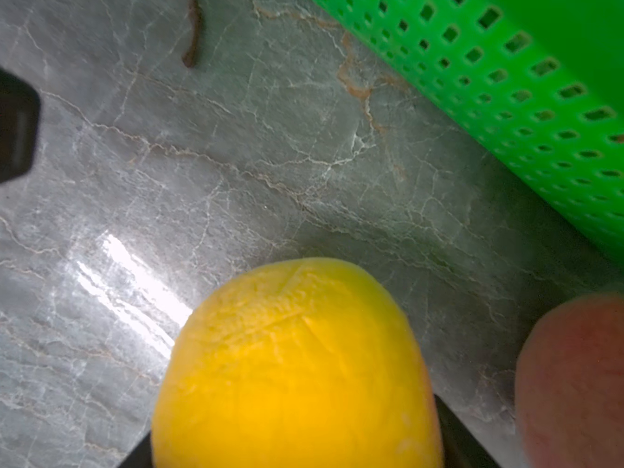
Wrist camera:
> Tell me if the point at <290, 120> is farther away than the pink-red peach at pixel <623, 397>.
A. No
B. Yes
B
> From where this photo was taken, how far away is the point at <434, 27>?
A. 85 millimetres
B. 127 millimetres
A
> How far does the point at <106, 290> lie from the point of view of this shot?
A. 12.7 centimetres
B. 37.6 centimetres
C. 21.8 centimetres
A
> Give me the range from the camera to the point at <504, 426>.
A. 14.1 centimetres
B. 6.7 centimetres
A
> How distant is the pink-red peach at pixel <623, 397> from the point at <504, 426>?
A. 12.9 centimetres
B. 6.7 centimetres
B
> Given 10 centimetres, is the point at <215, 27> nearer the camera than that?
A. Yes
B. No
B
